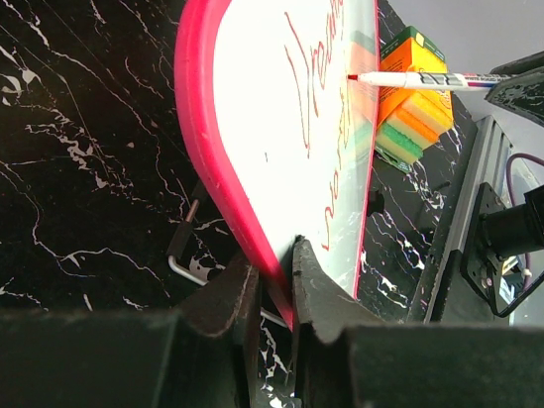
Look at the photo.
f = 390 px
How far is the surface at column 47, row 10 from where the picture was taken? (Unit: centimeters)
26.8cm.
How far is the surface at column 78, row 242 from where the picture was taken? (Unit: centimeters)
23.0cm.
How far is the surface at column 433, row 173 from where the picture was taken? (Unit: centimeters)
51.6cm.
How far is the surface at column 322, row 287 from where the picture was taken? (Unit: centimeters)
9.9cm.
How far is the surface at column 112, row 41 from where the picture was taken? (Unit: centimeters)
29.0cm.
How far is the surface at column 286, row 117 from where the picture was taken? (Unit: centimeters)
12.3cm.
